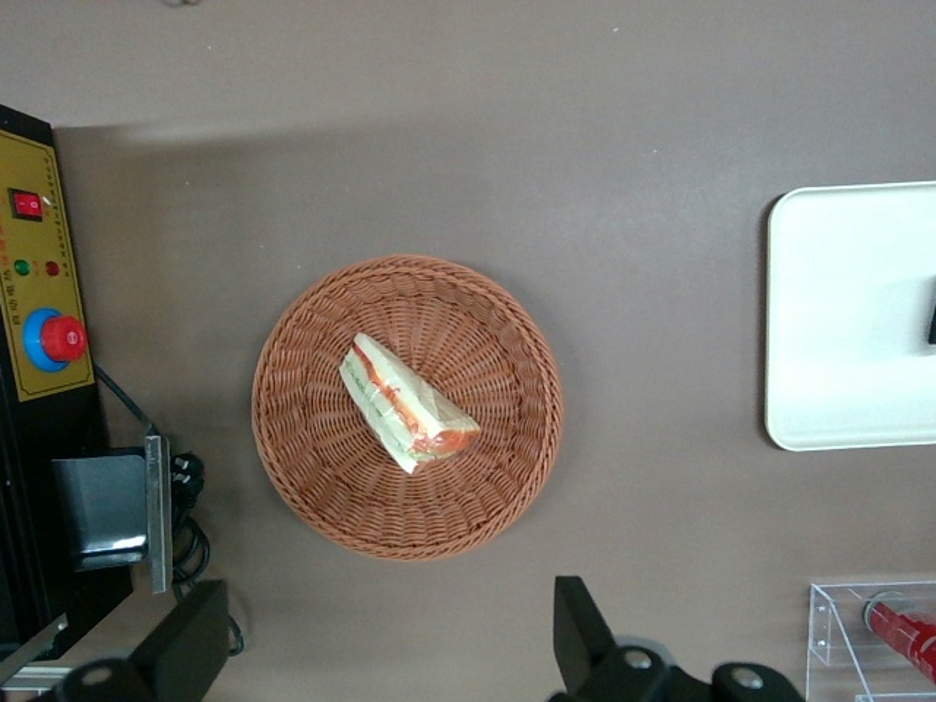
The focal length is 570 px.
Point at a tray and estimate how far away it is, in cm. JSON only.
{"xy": [850, 337], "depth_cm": 57.3}
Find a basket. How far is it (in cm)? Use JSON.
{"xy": [483, 322], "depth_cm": 55.6}
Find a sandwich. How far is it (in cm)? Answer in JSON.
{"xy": [405, 404], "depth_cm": 48.1}
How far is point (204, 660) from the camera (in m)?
0.128
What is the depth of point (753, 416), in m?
0.587
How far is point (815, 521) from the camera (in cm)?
60.1
